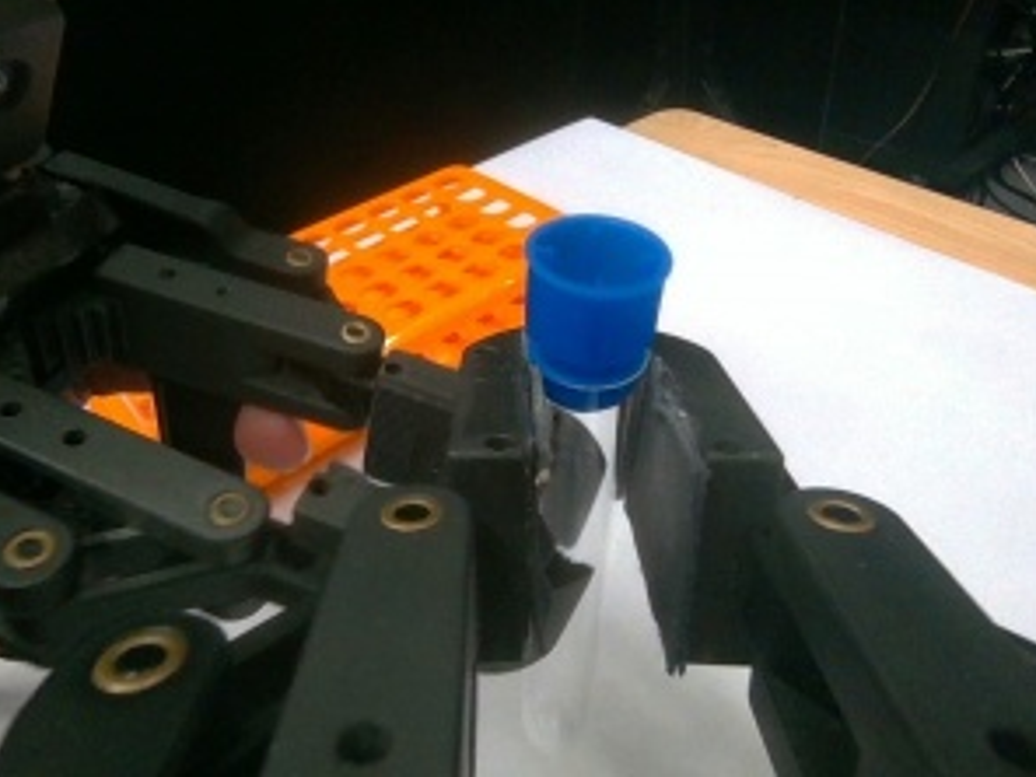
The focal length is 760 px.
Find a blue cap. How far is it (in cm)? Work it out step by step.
Pixel: (596, 257)
Endpoints: (598, 215), (598, 407)
Span in the image = 407 - 215 = 192 px
Physical span ≈ 2.0 cm
Depth = focal length × physical span / span in the image = 760 × 2.0 / 192 = 7.9 cm
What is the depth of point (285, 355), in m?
0.14
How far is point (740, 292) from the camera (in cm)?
41.5
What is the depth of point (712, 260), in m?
0.44
